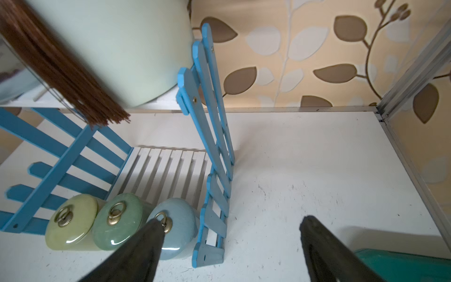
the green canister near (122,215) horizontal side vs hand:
Left.
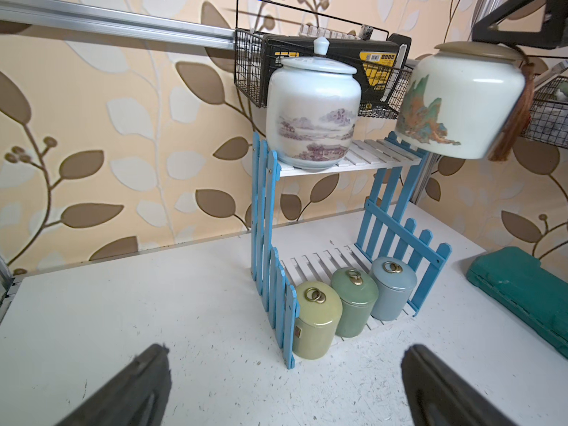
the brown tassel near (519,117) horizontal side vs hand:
Right.
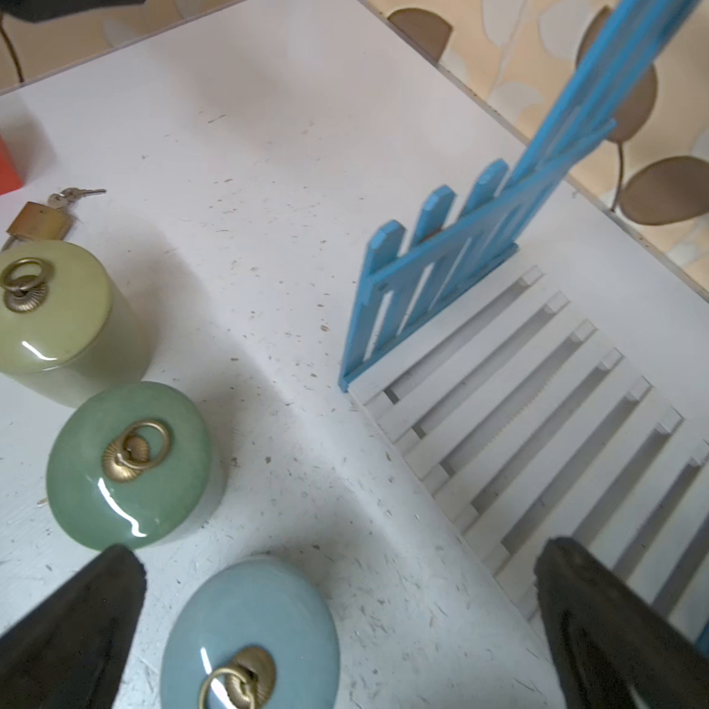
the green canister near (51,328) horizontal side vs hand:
Left.
